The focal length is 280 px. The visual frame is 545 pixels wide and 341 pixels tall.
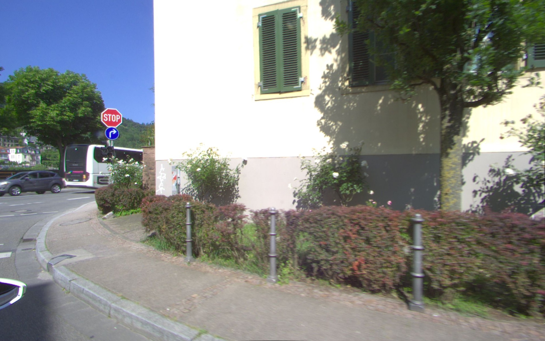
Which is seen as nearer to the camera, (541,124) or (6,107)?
(541,124)

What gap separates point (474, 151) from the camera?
537cm

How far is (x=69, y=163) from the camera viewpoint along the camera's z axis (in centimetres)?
1991

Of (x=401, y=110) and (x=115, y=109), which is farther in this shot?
(x=115, y=109)

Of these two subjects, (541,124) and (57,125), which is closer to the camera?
(541,124)

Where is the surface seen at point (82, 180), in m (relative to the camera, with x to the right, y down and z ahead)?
(-13.44, 0.34, 19.63)

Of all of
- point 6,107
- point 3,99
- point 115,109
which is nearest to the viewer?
point 115,109

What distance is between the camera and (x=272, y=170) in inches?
263

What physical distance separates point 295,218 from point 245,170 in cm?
179

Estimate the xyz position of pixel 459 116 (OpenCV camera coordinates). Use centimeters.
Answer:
(266, -82, 397)

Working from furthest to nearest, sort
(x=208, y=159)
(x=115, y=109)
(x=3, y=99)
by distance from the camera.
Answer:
(x=3, y=99), (x=115, y=109), (x=208, y=159)

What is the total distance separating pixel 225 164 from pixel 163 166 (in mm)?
2256

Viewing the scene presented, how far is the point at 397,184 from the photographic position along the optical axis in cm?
581

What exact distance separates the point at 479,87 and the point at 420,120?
229 cm

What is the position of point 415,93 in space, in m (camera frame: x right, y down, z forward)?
(1.99, -1.09, 3.89)

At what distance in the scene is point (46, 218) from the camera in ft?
33.5

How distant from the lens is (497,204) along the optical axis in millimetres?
5264

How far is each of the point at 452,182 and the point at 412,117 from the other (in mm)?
2091

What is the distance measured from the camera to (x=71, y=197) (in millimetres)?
17325

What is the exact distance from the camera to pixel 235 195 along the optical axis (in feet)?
23.0

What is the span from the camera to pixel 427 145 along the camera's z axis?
562cm

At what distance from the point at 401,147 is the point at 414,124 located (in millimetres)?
498

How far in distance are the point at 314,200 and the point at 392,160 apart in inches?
72.4
